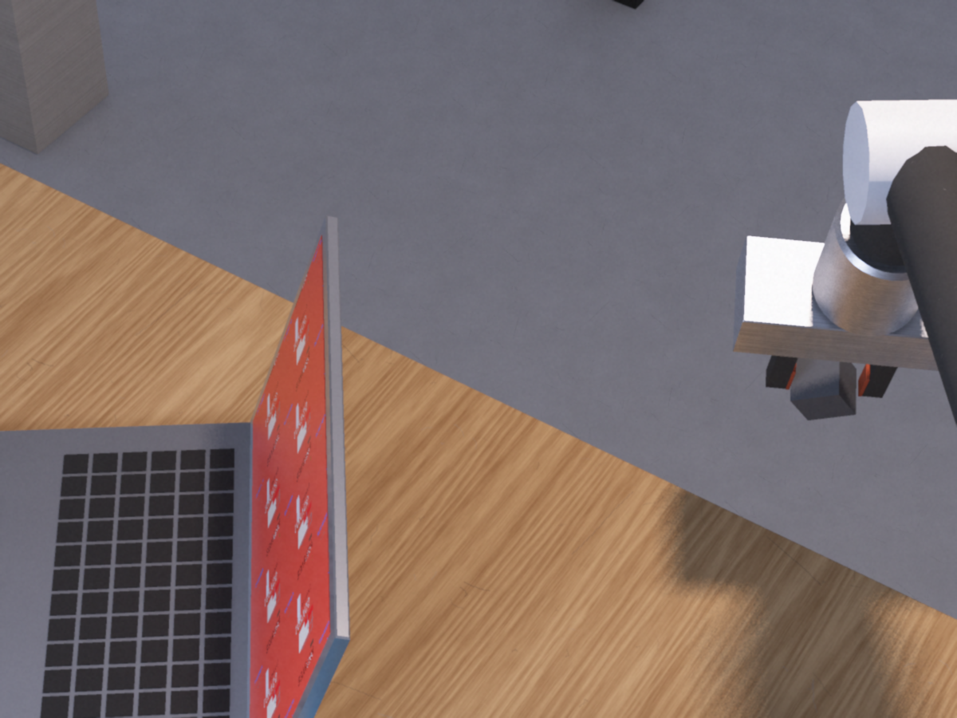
Query: How much farther off is the point at (112, 257) than the cube at (824, 388)? In m, please.
Result: 0.21 m
Query: depth from camera for the point at (153, 668)
In m, please.
Result: 1.28 m
Query: Between the point at (162, 472) and the point at (758, 360), what's closest to the camera?
Result: the point at (162, 472)
Query: Please give distance of the cube at (824, 388) from the point at (112, 257). In m, please.
Result: 0.53 m
Query: From the camera, how far is the point at (344, 325)? In m, please.
Result: 2.78 m
Query: Depth of the point at (103, 669) from the viewer? In m, please.
Result: 1.28 m
Query: For this image, determine the depth of the point at (235, 696). In m, please.
Result: 1.27 m
